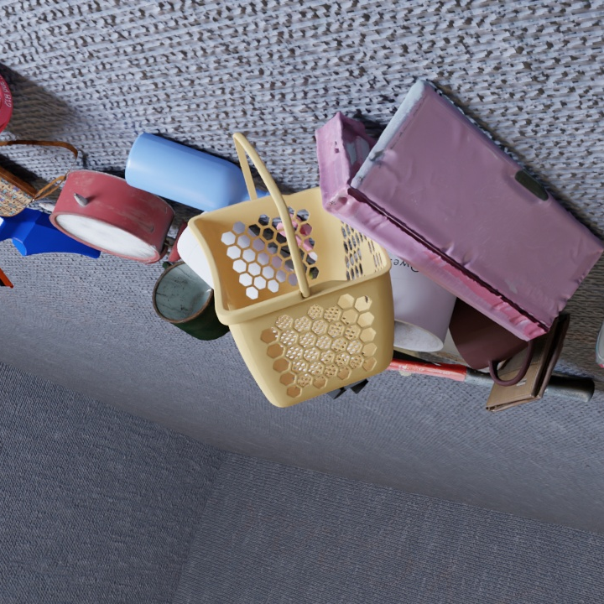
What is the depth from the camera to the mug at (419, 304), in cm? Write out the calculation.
Edges: (402, 259), (403, 349)
Real size parallel to the image plane: about 8.2 cm
Size in the image = sqrt((403 - 402)^2 + (349 - 259)^2) = 90 px
Focal length: about 770 px
Distance from the camera = focal length * real size / size in the image = 770 * 8.2 / 90 = 70.2 cm
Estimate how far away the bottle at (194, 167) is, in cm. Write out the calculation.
Edges: (127, 156), (248, 198)
Real size parallel to the image plane: about 11.2 cm
Size in the image = sqrt((248 - 127)^2 + (198 - 156)^2) = 128 px
Distance from the camera = focal length * real size / size in the image = 770 * 11.2 / 128 = 67.4 cm
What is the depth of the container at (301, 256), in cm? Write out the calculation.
Edges: (236, 133), (328, 392)
Real size parallel to the image plane: about 21.1 cm
Size in the image = sqrt((328 - 236)^2 + (392 - 133)^2) = 275 px
Distance from the camera = focal length * real size / size in the image = 770 * 21.1 / 275 = 59.1 cm
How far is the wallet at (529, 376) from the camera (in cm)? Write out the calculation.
Edges: (568, 313), (486, 409)
Real size parallel to the image plane: about 13.5 cm
Size in the image = sqrt((568 - 486)^2 + (409 - 313)^2) = 126 px
Distance from the camera = focal length * real size / size in the image = 770 * 13.5 / 126 = 82.5 cm
